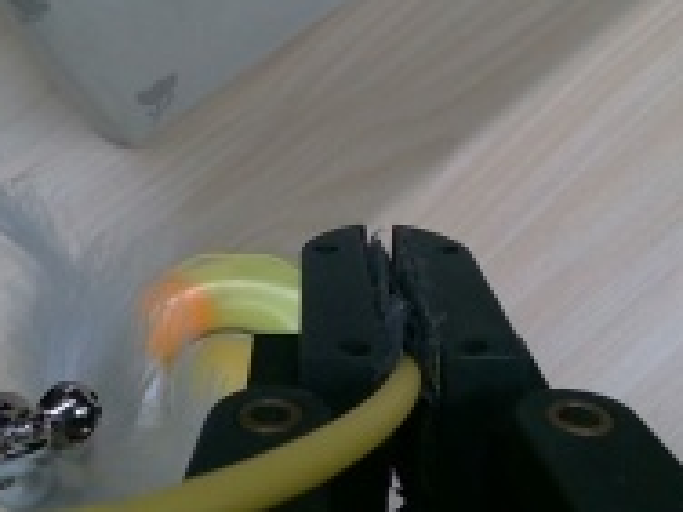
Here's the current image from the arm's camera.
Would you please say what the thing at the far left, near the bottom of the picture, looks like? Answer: A shiny, silvery metallic object with rounded parts
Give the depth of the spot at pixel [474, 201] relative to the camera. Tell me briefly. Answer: Looks like 0.350 m.
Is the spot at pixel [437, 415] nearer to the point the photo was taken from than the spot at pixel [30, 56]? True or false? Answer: True
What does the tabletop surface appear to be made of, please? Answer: It appears to be made of light-coloured wood or a wood-effect laminate.
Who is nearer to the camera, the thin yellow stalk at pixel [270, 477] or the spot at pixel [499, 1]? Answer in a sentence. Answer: Pretty sure it's the thin yellow stalk at pixel [270, 477].
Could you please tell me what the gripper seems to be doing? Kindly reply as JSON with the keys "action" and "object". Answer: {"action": "holding between its jaws", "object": "thin, flexible yellow strand"}
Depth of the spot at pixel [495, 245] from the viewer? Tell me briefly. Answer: Depth: 0.347 m.
